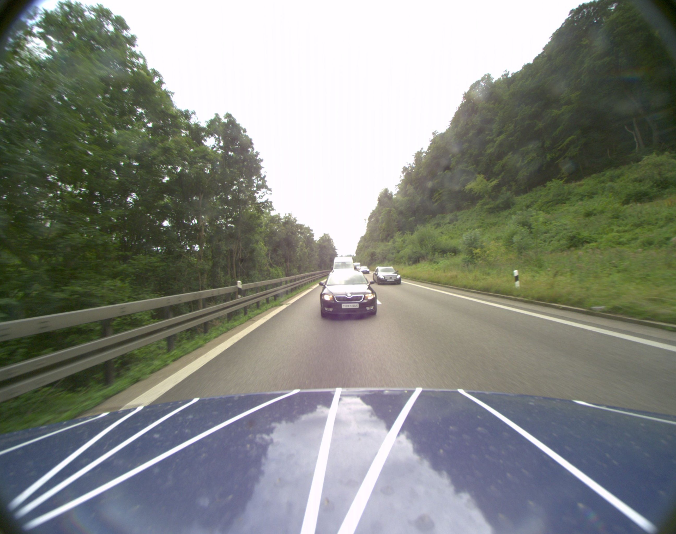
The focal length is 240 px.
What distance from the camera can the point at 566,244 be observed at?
2409cm

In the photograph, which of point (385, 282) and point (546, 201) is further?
point (546, 201)

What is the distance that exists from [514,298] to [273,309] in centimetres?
992

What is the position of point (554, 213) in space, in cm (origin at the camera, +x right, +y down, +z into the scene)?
(3820, -995, 4206)

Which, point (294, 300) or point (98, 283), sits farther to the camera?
point (294, 300)

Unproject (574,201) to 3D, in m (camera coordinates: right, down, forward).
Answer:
(42.12, -12.17, 42.60)

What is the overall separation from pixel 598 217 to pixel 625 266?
22.7m

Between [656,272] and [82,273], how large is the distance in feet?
63.4

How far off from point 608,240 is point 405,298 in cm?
2211

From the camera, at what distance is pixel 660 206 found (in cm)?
2066

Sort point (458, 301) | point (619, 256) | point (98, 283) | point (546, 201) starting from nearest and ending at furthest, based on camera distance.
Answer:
point (98, 283) < point (458, 301) < point (619, 256) < point (546, 201)

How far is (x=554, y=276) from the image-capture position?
9341mm

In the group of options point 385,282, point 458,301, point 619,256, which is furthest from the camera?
point 385,282

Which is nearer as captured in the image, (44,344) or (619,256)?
(44,344)

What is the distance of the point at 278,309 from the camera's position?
10571mm

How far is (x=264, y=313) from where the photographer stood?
30.8 ft

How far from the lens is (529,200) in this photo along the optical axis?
174 ft

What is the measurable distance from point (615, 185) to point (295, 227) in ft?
153

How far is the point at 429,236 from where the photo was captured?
143 feet

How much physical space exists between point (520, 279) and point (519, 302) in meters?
3.08

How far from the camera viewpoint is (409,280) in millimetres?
23231

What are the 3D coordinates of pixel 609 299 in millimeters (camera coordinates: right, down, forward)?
(7372, 825, 6478)

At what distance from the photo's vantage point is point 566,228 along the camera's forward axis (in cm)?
2798
